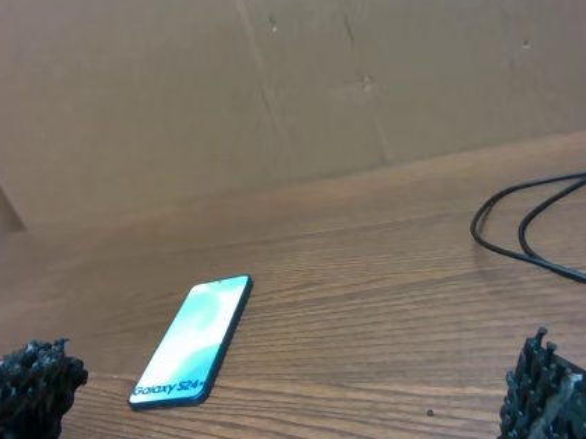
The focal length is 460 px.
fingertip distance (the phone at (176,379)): 325 millimetres
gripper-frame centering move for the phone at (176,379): left: 101 millimetres / down: 224 millimetres
